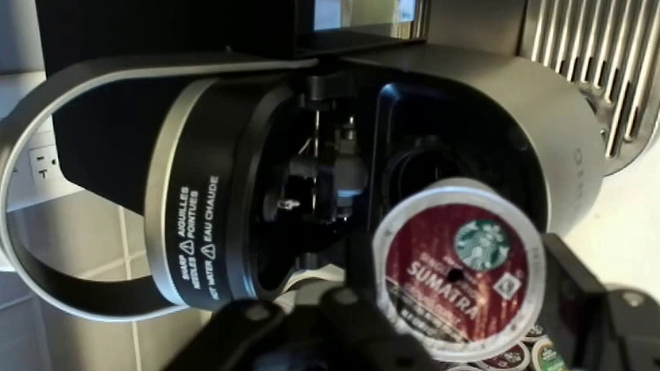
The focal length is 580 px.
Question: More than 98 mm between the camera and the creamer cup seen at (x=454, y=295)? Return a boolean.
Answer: True

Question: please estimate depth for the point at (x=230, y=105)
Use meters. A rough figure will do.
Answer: About 0.24 m.

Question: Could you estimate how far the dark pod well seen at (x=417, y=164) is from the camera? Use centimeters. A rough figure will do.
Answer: About 30 cm.

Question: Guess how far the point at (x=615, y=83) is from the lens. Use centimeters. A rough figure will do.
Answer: About 46 cm.

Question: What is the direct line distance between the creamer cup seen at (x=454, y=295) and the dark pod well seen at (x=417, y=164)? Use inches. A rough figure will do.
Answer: About 6 in.

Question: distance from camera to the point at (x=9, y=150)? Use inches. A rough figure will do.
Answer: About 9 in.

